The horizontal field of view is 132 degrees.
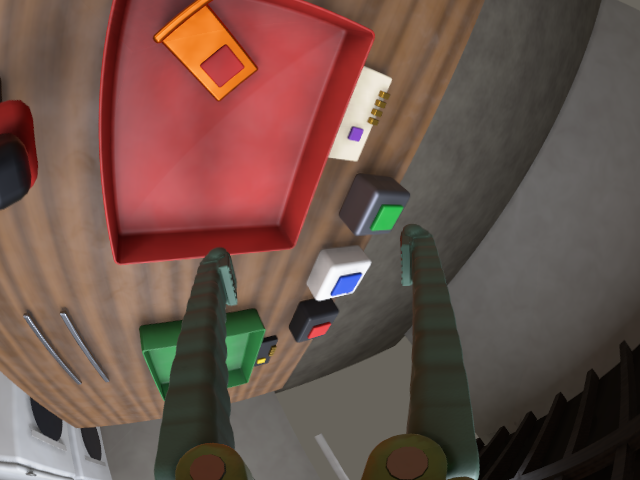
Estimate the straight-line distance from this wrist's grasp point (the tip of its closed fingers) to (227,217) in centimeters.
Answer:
15.4

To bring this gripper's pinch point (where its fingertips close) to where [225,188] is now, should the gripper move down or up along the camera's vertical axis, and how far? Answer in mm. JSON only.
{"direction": "up", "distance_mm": 74}

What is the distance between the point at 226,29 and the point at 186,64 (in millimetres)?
45

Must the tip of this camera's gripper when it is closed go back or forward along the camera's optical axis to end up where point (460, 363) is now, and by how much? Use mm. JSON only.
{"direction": "back", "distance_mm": 157}

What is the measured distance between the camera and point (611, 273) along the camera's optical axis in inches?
77.02

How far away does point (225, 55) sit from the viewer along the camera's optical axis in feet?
0.631

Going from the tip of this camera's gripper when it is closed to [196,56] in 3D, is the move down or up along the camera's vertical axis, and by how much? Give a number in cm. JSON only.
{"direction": "up", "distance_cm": 17.1}

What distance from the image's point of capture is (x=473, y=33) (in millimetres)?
1130

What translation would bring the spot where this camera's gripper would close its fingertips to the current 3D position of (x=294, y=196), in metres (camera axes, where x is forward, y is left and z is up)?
(0.110, 0.029, 0.069)

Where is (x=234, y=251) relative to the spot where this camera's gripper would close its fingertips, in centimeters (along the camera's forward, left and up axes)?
(8.0, 9.7, 0.2)

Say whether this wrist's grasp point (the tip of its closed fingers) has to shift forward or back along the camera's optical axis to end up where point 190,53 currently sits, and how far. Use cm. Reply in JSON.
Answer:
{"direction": "back", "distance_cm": 5.3}

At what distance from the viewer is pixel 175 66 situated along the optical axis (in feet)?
0.615

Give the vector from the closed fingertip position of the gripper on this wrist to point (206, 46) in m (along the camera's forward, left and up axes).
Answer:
(-0.051, 0.093, 0.179)

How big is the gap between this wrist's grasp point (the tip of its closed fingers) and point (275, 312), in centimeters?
34.6

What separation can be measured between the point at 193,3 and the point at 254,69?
0.333ft

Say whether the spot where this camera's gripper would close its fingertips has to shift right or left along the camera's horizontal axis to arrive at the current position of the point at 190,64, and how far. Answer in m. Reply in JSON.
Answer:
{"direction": "left", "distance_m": 0.108}

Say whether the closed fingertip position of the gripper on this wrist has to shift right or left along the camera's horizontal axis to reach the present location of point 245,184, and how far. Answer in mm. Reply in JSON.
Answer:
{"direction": "left", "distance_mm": 84}

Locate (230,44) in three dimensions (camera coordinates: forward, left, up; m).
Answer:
(0.191, 0.078, 0.169)

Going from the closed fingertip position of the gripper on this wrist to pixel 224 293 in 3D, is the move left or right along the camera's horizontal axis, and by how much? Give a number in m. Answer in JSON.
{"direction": "left", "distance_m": 0.067}

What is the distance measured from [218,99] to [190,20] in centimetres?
8.1
